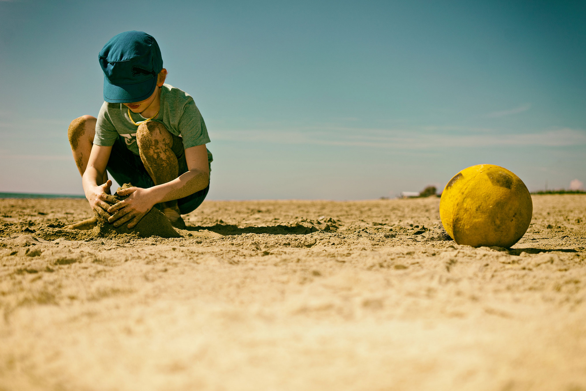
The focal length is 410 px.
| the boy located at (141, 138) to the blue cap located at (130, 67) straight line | 0.2 m |
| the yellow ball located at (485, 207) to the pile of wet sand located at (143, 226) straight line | 1.0 m |
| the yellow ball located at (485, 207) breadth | 0.2 m |
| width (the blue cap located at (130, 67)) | 0.2 m |
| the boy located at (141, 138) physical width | 0.4 m |
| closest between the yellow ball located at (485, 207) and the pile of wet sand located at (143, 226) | the yellow ball |
